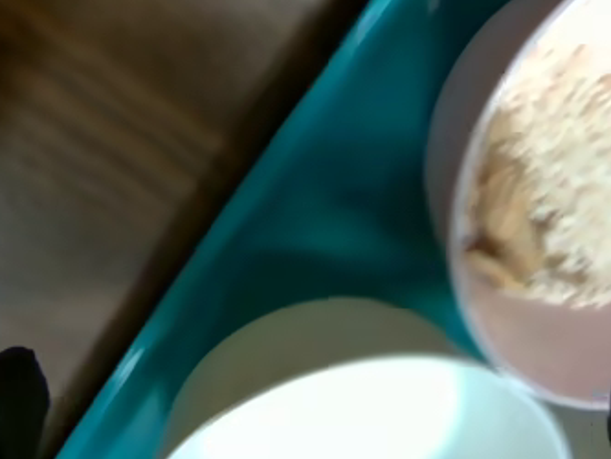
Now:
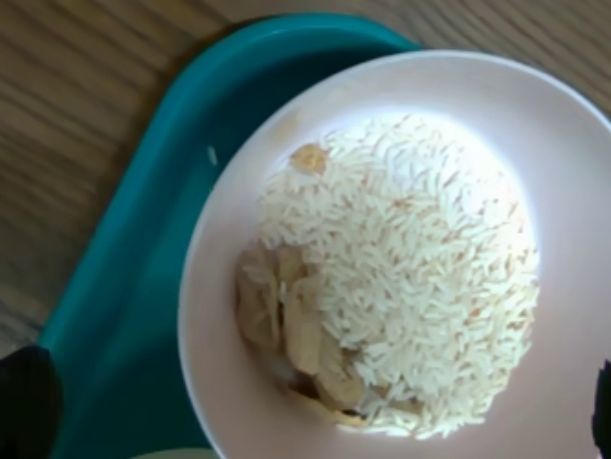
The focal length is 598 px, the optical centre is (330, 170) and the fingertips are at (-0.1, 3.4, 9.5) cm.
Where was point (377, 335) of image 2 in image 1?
[567, 208]
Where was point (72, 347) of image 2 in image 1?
[271, 193]
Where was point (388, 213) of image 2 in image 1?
[594, 88]
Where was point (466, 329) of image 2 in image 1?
out of view
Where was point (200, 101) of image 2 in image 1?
out of view
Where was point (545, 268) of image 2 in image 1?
out of view
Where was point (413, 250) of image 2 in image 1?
out of view
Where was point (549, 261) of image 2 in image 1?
out of view
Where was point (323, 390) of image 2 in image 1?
[513, 255]
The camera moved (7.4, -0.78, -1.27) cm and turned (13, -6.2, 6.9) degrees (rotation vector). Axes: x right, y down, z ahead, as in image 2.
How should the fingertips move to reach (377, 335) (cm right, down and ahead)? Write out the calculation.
Same point in image 1: (567, 208)
Lens distortion: small
Without the rotation = (567, 208) rotated by (-13, 6.2, -6.9) degrees = (668, 318)
Shift in x = 668 - 377 = 291 px
Pixels from centre = 668 - 330 = 338 px
Depth = (focal length * move right - pixels from centre * move ahead) / shift = (598 * 7.4 - 338 * (-1.27)) / 291 = (4425.2 - (-429.26)) / 291 = 4854.46 / 291 = 16.7 cm
Right of the camera = (x - centre x) * depth / focal length = (377 - 330) * 16.7 / 598 = 1.3 cm
Down from the camera = (y - centre y) * depth / focal length = (335 - 170) * 16.7 / 598 = 4.6 cm
Offset = (right, down, depth) - fingertips = (1.3, 4.6, 16.7) - (-0.1, 3.4, 9.5) = (1.4, 1.2, 7.2) cm
Between the fingers? no
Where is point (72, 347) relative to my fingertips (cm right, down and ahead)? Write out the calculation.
Same point in image 1: (271, 193)
Lens distortion: small
Without the rotation = (271, 193) rotated by (-13, 6.2, -6.9) degrees = (347, 335)
Shift in x = 347 - 72 = 275 px
Pixels from centre = 347 - 330 = 17 px
Depth = (focal length * move right - pixels from centre * move ahead) / shift = (598 * 7.4 - 17 * (-1.27)) / 275 = (4425.2 - (-21.59)) / 275 = 4446.79 / 275 = 16.2 cm
Right of the camera = (x - centre x) * depth / focal length = (72 - 330) * 16.2 / 598 = -7.0 cm
Down from the camera = (y - centre y) * depth / focal length = (347 - 170) * 16.2 / 598 = 4.8 cm
Offset = (right, down, depth) - fingertips = (-7.0, 4.8, 16.2) - (-0.1, 3.4, 9.5) = (-6.9, 1.4, 6.7) cm
Between the fingers? no
